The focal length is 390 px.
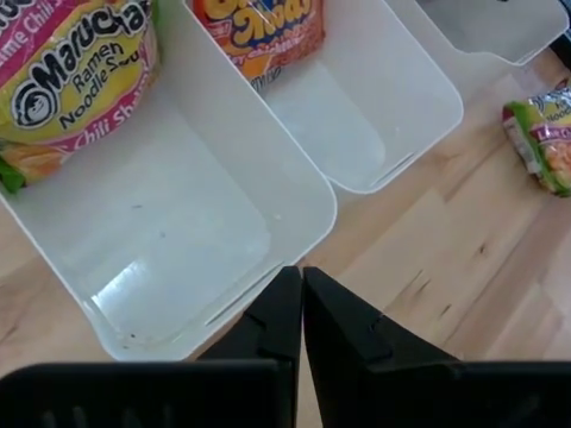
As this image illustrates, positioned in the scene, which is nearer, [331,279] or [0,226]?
[331,279]

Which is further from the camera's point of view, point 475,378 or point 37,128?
point 37,128

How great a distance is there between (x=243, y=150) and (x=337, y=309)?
19.2 centimetres

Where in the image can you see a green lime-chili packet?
(48, 88)

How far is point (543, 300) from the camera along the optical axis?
369 millimetres

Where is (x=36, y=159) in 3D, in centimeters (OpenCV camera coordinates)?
(-13.4, -2.9, 19.9)

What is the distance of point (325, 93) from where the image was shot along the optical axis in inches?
13.58

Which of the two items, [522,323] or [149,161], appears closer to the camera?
[149,161]

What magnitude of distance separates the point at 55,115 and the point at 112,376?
168 mm

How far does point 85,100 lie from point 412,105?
0.781 ft

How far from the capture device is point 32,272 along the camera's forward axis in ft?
0.73

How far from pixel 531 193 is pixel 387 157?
0.18m

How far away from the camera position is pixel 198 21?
0.719ft

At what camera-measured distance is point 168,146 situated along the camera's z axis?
0.899ft

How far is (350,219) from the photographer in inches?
12.57

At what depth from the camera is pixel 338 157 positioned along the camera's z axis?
12.92 inches

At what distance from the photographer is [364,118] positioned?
351 mm

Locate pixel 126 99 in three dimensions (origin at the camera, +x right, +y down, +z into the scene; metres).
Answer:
(-0.087, -0.063, 0.205)
